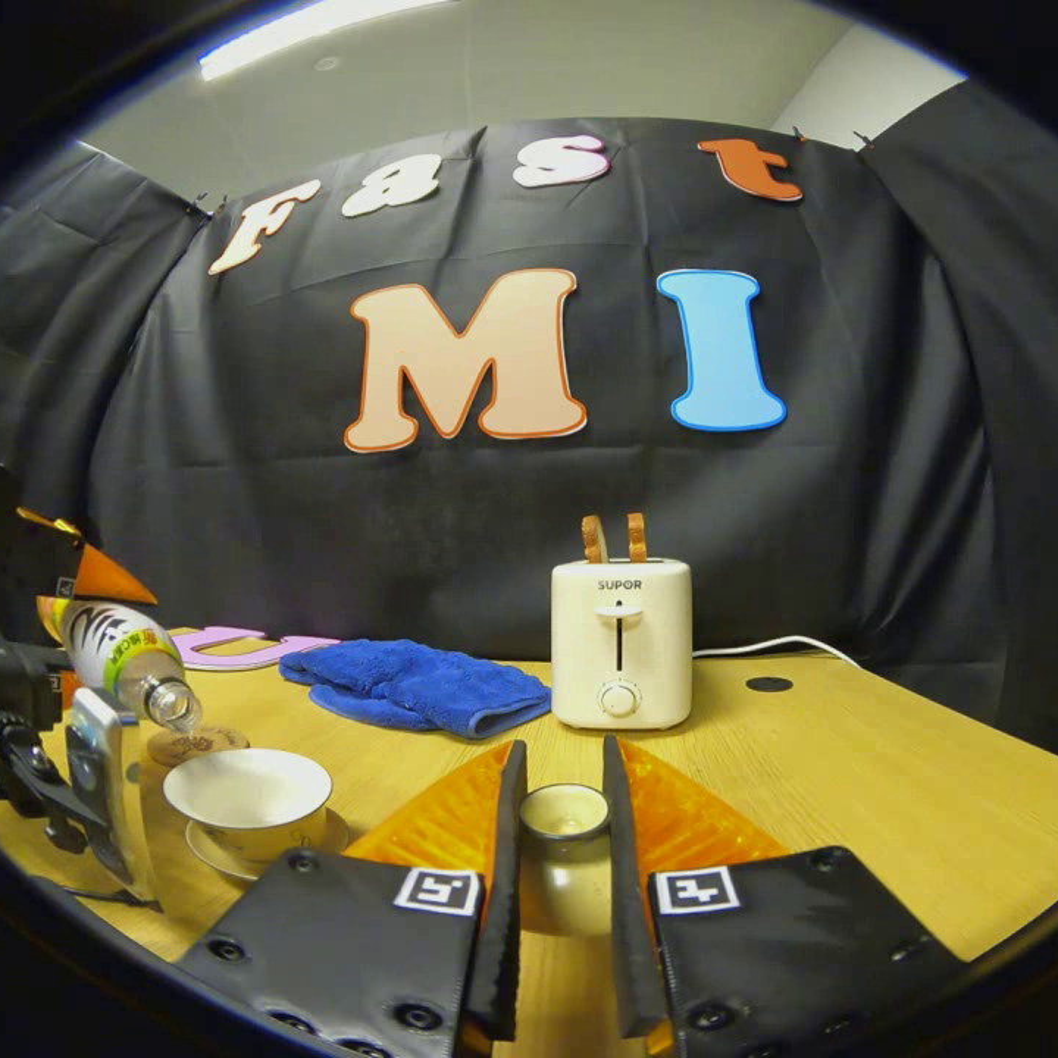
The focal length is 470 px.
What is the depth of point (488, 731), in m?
0.393
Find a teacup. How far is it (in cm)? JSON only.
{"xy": [247, 791], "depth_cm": 15.5}
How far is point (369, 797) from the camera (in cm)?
25.7
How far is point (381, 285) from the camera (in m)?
0.661
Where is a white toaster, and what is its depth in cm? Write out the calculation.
Location: (619, 600)
Edge pixels: (551, 642), (691, 642)
Size in pixels = 691 − 551 = 140 px
Actual size ≈ 12.3 cm
Depth = focal length × actual size ÷ size in pixels = 470 × 12.3 ÷ 140 = 41.3 cm
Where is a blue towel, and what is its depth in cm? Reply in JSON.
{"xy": [397, 685], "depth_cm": 44.6}
